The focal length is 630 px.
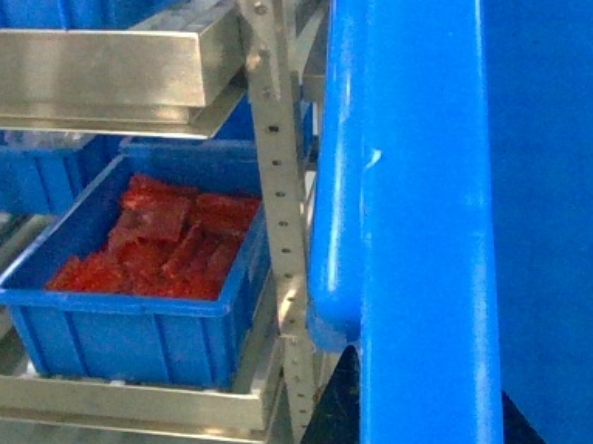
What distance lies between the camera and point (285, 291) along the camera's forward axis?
826 mm

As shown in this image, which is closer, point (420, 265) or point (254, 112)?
point (420, 265)

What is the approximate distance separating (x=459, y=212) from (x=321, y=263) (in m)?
0.017

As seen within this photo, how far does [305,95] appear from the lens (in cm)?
72.2

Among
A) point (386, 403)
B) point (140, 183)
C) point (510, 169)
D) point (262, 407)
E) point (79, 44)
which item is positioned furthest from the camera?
point (140, 183)

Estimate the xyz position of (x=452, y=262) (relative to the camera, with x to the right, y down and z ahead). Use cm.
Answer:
(1.7, 0.4, 6.7)

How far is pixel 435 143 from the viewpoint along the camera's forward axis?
0.072m

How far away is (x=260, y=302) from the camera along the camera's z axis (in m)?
1.040

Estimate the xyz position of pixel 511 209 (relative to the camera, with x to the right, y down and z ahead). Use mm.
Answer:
(84, -5, 237)

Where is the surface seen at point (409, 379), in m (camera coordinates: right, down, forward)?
(0.012, 0.017, 0.065)

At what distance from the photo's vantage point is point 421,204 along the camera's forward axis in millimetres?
69

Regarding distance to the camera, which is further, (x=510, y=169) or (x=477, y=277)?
(x=510, y=169)

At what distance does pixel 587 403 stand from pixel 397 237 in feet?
0.591

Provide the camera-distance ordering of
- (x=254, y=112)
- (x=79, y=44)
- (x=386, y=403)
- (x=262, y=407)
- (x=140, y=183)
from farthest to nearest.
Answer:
1. (x=140, y=183)
2. (x=262, y=407)
3. (x=254, y=112)
4. (x=79, y=44)
5. (x=386, y=403)

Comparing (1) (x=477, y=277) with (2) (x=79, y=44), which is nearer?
(1) (x=477, y=277)

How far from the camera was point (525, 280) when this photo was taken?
0.748ft

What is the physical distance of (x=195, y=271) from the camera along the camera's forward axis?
116.0 centimetres

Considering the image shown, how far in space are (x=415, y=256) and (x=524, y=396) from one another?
0.171m

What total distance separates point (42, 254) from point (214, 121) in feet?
1.945

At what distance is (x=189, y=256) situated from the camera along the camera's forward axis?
1.187 metres

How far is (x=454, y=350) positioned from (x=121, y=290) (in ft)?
3.593

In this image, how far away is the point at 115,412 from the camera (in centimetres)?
95.9

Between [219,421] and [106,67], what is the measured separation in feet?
1.833
